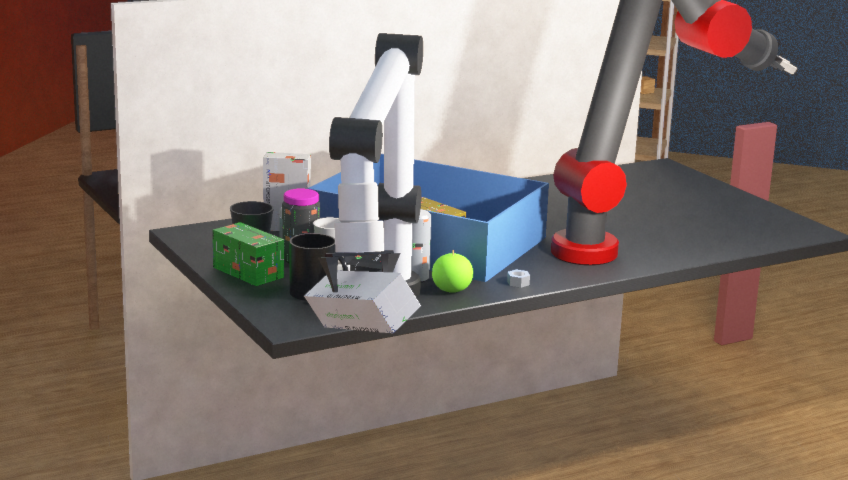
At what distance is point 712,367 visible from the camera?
161.27 inches

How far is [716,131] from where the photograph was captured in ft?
19.86

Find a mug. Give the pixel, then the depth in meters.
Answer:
(308, 261), 2.692 meters

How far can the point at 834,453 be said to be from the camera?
11.926ft

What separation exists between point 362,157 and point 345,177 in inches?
1.68

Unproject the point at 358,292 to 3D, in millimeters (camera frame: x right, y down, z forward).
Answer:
(-104, 83, 2345)

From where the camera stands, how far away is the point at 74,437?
3.59 metres

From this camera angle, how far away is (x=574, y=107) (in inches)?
144.69

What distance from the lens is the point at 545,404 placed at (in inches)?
151.32

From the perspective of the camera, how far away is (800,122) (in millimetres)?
5944

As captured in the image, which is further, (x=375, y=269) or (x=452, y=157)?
(x=452, y=157)

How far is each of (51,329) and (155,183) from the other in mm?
1179

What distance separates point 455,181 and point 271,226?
40.3 centimetres

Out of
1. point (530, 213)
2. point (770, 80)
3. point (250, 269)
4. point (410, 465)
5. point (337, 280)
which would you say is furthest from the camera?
point (770, 80)

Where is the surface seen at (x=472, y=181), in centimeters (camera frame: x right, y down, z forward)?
(10.3, -12.4, 312.5)

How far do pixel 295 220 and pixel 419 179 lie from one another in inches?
16.43

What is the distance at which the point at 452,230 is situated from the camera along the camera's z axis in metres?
2.84

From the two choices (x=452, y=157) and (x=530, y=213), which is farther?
(x=452, y=157)
